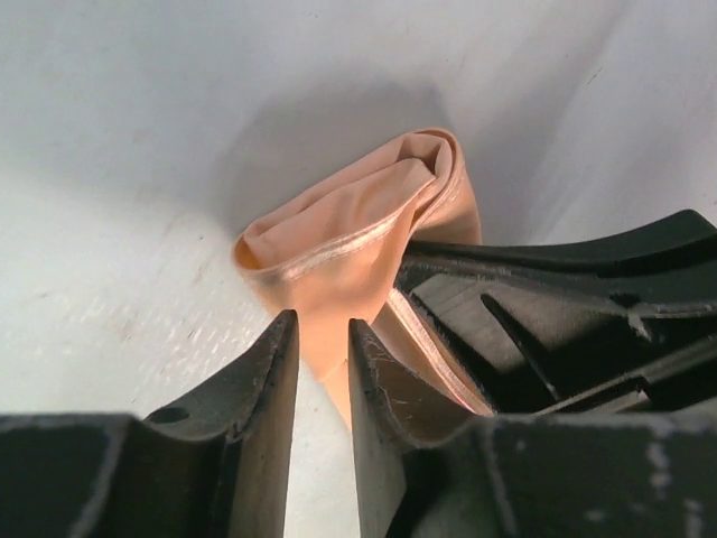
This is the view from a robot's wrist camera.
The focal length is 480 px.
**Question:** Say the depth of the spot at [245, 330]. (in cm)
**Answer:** 18.1

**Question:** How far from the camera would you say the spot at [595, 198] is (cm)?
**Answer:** 27.4

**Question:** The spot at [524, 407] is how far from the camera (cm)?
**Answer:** 19.8

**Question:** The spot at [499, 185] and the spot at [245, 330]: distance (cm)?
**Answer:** 12.8

